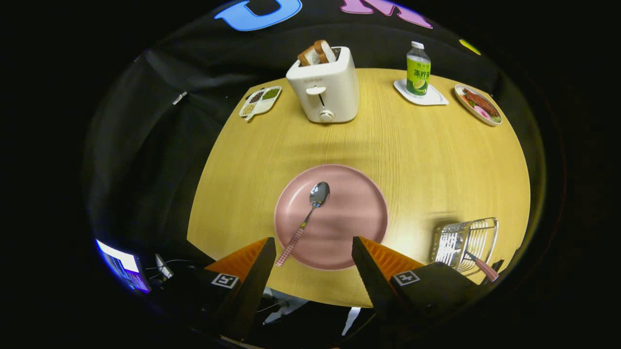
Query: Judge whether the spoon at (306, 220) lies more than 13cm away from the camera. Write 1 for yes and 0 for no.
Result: 1
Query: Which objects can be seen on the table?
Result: Toaster with bread, bottle, plates, spoon, sauce tray, wire basket
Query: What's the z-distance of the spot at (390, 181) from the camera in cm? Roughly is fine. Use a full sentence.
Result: The distance from the camera to the spot at (390, 181) is 27cm.
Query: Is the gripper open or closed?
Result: Open
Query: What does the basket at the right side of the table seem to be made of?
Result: It seems to be made of metal wire.
